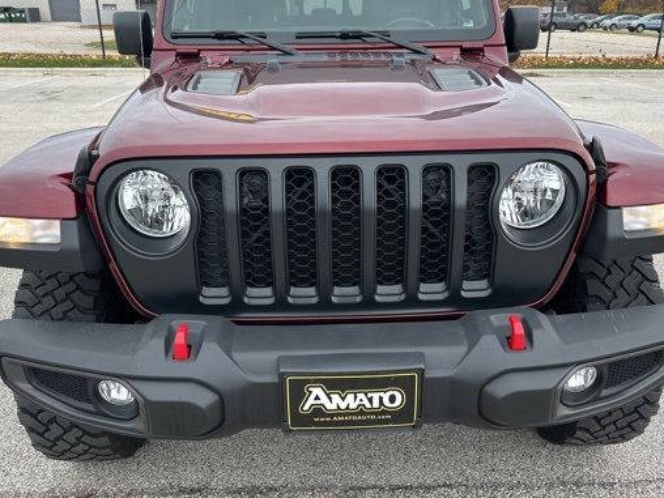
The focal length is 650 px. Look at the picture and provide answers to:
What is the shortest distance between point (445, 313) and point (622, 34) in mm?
44327

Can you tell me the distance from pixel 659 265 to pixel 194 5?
3219 millimetres

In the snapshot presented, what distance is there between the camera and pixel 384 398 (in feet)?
5.77

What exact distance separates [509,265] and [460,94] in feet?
2.00

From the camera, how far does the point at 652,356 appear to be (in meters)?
1.93

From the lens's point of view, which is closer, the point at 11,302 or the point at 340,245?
the point at 340,245

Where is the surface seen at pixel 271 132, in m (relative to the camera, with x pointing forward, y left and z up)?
(1.80, 0.17, 0.32)

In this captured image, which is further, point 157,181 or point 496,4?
point 496,4

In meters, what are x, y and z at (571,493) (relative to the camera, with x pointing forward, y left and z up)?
(2.27, -0.83, -0.85)

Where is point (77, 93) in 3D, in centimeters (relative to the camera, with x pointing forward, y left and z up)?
(1192, 462, 283)

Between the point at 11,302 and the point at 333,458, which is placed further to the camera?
the point at 11,302

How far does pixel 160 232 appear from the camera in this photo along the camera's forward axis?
6.12 feet

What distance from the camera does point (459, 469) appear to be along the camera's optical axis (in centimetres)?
238

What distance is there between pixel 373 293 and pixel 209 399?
555 millimetres

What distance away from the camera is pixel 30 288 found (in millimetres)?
2080

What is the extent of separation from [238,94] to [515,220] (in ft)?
3.23

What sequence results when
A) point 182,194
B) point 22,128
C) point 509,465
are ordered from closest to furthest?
point 182,194, point 509,465, point 22,128

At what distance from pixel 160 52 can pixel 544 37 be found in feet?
111

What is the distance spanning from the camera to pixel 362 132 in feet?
5.91

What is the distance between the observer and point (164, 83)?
256 centimetres

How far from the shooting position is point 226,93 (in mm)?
2205

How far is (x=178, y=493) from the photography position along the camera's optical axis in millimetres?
2275

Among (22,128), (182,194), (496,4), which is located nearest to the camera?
(182,194)
